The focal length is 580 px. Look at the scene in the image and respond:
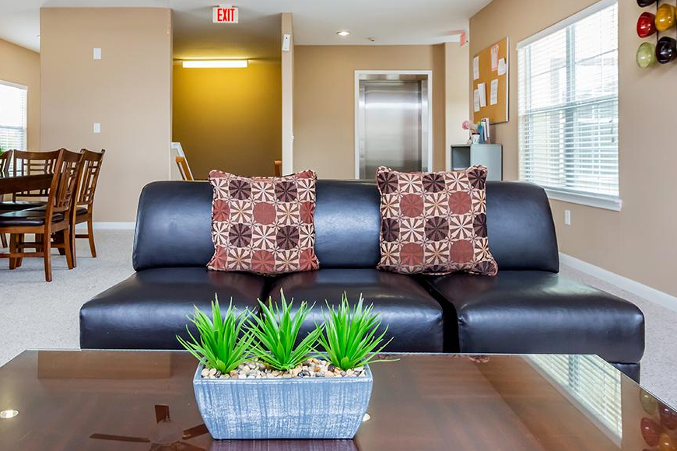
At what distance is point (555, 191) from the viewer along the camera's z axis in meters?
5.02

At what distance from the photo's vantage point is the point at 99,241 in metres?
5.99

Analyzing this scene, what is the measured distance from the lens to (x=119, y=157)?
22.4 feet

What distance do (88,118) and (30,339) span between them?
4.67 meters

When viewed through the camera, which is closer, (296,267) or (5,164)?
(296,267)

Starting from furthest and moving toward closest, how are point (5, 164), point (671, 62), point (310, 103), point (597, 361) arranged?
1. point (310, 103)
2. point (5, 164)
3. point (671, 62)
4. point (597, 361)

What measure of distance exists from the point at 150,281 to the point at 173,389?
929mm

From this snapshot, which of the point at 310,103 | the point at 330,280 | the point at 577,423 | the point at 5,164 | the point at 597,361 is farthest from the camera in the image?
the point at 310,103

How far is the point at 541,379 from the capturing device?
129 centimetres

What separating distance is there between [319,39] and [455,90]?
2.13 metres

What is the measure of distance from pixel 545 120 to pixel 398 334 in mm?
3940

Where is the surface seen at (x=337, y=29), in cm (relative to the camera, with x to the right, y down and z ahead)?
(-2, -263, 776)

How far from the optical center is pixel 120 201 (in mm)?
6917

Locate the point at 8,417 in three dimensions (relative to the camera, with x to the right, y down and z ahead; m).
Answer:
(-0.59, 0.34, 1.04)

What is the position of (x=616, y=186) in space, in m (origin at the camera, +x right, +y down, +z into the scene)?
(1.92, -0.27, 4.08)

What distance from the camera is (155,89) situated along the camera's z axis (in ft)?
22.2

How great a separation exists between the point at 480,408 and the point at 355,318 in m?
0.33

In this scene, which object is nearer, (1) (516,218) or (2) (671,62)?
(1) (516,218)

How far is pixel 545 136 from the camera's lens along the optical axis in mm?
5206

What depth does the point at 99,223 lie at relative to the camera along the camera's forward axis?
22.9 feet

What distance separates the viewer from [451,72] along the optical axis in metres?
8.61

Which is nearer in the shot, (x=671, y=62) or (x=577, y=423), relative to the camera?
(x=577, y=423)

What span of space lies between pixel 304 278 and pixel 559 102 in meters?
3.60
